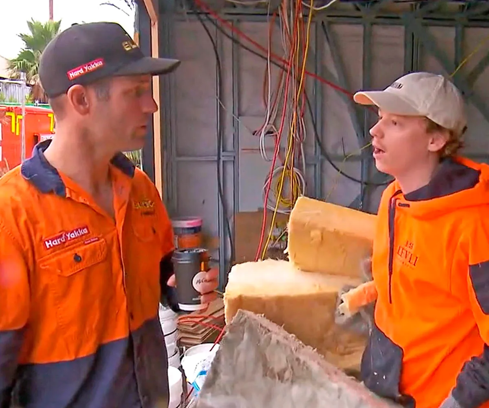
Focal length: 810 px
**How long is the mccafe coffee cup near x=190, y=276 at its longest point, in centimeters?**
12.9 cm.

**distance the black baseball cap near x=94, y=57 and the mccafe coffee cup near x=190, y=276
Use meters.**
0.483 m.

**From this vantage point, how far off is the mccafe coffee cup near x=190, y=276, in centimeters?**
167.6 cm.

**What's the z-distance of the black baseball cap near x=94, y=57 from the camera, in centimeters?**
156.5 cm.

